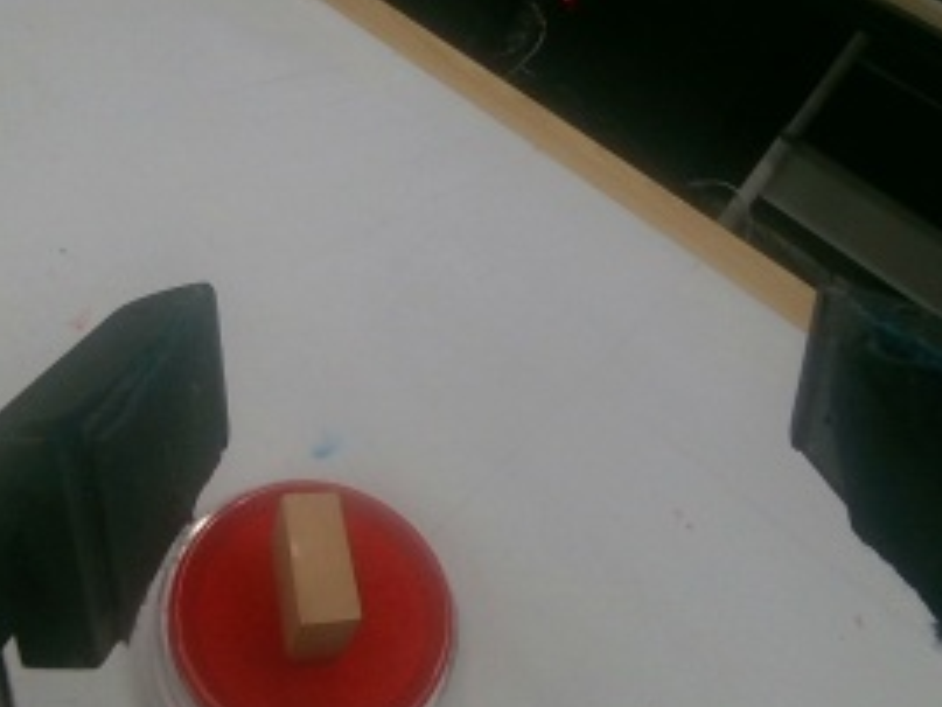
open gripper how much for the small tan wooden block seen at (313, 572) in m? 0.017 m
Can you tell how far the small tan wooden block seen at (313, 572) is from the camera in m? 0.182 m
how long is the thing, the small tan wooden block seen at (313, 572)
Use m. 0.039 m
